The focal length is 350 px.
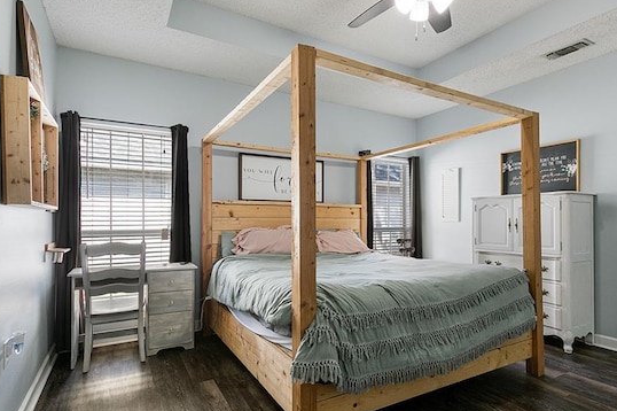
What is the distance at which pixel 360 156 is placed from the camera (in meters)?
4.54

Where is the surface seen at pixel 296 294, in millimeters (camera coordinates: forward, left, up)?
(1665, 57, -424)

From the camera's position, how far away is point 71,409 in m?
2.09

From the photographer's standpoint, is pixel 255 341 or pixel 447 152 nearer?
pixel 255 341

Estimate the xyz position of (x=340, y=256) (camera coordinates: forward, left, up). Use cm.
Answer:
(363, -33, -53)

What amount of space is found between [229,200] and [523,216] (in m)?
2.76

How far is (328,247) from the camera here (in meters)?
3.79

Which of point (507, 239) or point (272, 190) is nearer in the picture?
point (507, 239)

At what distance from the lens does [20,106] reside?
1.75 meters

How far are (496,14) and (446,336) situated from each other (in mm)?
2795

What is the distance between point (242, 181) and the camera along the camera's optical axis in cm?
394

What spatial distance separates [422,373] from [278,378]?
2.59 ft

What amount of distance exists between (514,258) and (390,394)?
2257 millimetres

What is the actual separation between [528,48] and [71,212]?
421cm

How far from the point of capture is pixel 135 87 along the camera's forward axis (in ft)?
11.5

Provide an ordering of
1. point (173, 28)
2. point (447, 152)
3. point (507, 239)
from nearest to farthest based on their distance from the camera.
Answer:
point (173, 28) → point (507, 239) → point (447, 152)

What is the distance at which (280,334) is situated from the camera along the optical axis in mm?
1859

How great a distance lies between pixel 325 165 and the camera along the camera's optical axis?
179 inches

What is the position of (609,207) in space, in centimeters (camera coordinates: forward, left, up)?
(322, -277, -2)

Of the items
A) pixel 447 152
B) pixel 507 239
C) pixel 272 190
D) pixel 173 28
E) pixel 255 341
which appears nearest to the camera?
pixel 255 341

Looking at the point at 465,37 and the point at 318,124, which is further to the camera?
the point at 318,124

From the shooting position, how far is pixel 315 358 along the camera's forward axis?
5.23 feet

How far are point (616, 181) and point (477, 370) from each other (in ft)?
7.58
